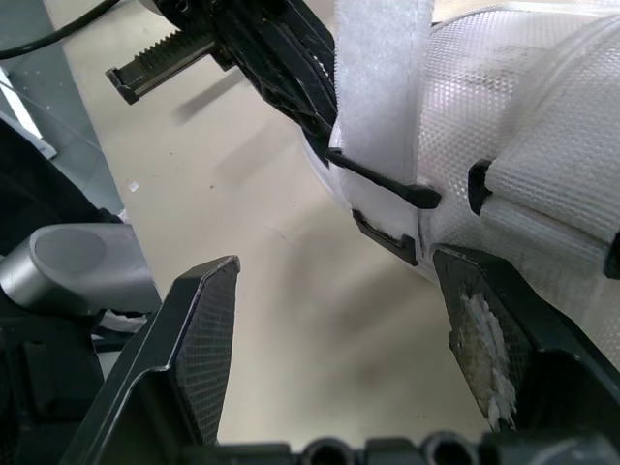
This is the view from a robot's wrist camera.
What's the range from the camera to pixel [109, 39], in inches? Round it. roughly 9 inches
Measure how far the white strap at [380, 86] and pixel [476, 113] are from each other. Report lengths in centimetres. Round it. roughly 2 centimetres
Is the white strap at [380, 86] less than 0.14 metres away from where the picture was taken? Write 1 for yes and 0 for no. 1
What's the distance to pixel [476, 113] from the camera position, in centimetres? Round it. roughly 8 centimetres
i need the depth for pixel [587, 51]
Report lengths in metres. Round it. roughly 0.07 metres
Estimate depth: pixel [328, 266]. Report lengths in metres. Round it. roughly 0.15 metres
